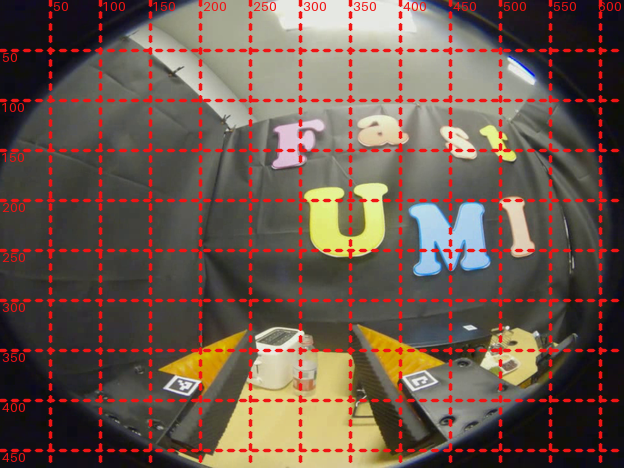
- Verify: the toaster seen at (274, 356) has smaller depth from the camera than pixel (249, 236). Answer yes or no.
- Yes
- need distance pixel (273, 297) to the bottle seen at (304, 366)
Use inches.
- Approx. 18.4 inches
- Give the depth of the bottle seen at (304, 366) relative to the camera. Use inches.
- Approx. 16.4 inches
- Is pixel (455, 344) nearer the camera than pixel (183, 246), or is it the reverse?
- Pixel (455, 344)
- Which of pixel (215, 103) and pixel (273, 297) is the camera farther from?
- Pixel (215, 103)
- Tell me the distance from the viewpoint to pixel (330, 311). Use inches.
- Approx. 30.8 inches
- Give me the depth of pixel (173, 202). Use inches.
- Approx. 31.7 inches
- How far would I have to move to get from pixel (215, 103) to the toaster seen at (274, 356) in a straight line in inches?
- Approx. 99.3 inches
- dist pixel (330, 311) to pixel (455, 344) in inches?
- Approx. 20.6 inches
